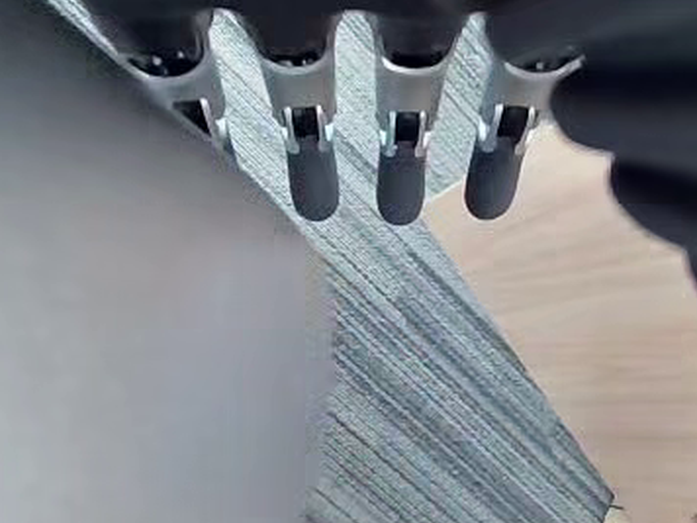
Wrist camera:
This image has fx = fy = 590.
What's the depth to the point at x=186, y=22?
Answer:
96 mm
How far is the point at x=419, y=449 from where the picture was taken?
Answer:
580 mm
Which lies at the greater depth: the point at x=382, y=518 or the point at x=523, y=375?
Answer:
The point at x=523, y=375
